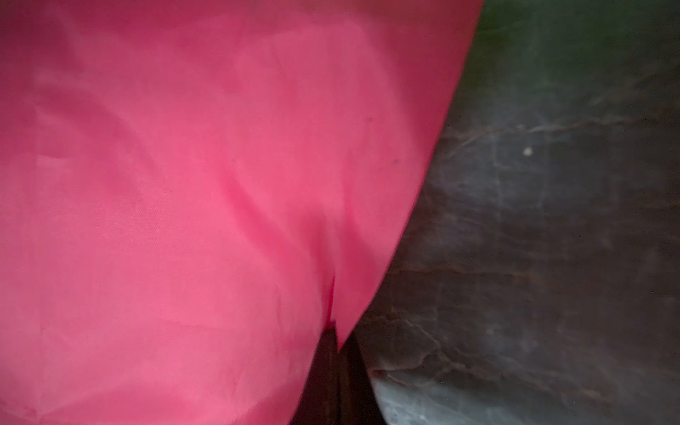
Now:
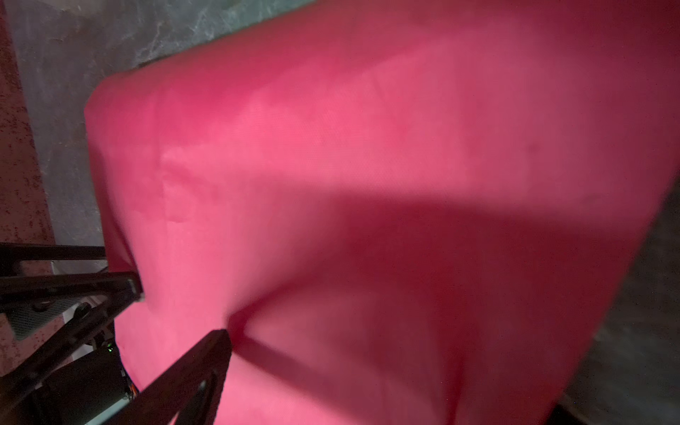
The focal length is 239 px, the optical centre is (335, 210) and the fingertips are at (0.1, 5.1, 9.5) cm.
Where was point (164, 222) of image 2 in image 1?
[32, 156]
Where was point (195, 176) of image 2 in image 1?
[89, 104]
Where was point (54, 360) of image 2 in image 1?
out of view
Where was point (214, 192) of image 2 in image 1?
[115, 127]
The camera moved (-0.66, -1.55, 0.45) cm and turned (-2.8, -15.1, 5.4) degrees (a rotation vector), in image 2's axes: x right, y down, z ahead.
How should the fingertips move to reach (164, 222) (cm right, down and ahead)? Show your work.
Same point in image 1: (32, 156)
Lens distortion: small, but non-square pixels can throw off triangulation
Depth by eye ≈ 10.6 cm
Right of the camera = (x - centre x) × depth / focal length = (164 - 335) × 10.6 / 239 = -7.6 cm
Down from the camera = (y - centre y) × depth / focal length = (222 - 210) × 10.6 / 239 = 0.5 cm
Offset = (right, down, depth) - fingertips = (-7.6, 0.5, 10.6) - (0.1, 5.1, 9.5) = (-7.7, -4.6, 1.1) cm
Is that point where the fingertips would close? no
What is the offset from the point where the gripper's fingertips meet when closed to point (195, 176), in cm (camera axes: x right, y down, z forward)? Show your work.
Same point in image 1: (89, 104)
Lens distortion: small, but non-square pixels can throw off triangulation
Depth by eye ≈ 9.1 cm
Right of the camera = (x - centre x) × depth / focal length = (195 - 335) × 9.1 / 239 = -5.3 cm
Down from the camera = (y - centre y) × depth / focal length = (176 - 210) × 9.1 / 239 = -1.3 cm
Offset = (right, down, depth) - fingertips = (-5.3, -1.3, 9.1) - (0.1, 5.1, 9.5) = (-5.4, -6.4, -0.4) cm
Is that point where the fingertips would close? no
